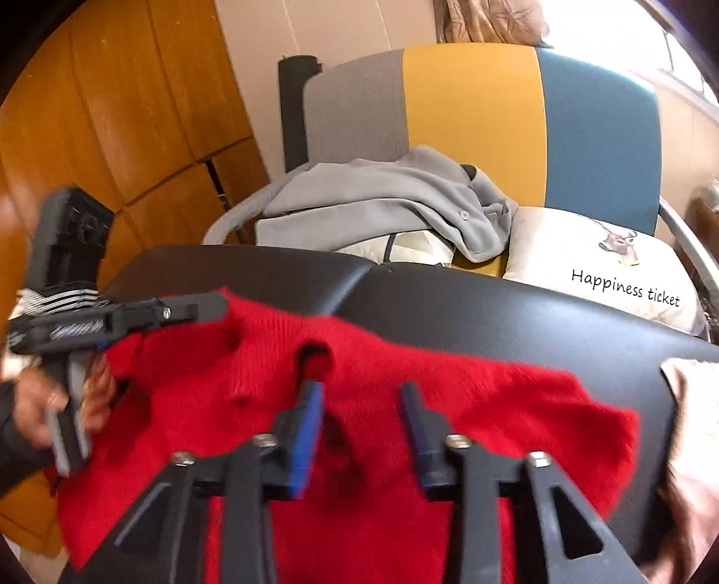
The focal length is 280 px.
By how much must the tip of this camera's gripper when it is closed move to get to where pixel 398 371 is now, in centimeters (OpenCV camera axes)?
(2.5, 0.0, 4.8)

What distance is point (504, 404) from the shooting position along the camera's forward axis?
0.153 metres

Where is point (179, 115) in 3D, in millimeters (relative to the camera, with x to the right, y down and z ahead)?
(-761, -851, 763)

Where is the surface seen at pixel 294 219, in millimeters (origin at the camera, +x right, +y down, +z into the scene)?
(-154, -228, 626)

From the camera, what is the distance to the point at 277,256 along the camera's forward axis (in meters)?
0.406

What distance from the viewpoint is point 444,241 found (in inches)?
21.52

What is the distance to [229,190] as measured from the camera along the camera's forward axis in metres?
1.116

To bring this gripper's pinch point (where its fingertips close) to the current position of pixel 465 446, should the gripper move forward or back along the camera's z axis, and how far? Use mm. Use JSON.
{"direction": "back", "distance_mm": 56}

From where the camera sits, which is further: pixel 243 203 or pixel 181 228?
pixel 181 228

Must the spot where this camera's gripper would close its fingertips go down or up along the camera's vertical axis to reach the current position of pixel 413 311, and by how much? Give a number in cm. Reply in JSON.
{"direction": "up", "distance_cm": 4.0}

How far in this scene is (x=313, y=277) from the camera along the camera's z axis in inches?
13.46

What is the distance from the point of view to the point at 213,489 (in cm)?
6.1

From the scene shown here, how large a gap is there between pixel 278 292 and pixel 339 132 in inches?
27.36

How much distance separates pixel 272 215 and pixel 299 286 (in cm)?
50.0

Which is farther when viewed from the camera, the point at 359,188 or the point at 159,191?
the point at 159,191

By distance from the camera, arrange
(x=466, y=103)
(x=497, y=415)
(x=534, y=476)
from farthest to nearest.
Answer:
(x=466, y=103) → (x=497, y=415) → (x=534, y=476)

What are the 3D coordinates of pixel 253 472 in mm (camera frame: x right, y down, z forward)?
(-28, 42, 62)

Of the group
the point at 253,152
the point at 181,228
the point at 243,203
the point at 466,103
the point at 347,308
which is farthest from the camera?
the point at 253,152

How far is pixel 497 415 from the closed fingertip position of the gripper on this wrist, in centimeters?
9.3

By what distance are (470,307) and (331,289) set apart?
0.155m

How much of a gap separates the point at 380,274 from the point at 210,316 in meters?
0.211

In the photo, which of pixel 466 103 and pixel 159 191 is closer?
pixel 466 103

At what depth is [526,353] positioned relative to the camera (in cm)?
20.2

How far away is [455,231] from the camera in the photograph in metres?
0.520

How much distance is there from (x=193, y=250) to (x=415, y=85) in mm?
710

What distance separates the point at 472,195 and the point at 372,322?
1.530 ft

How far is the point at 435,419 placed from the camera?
9.1 cm
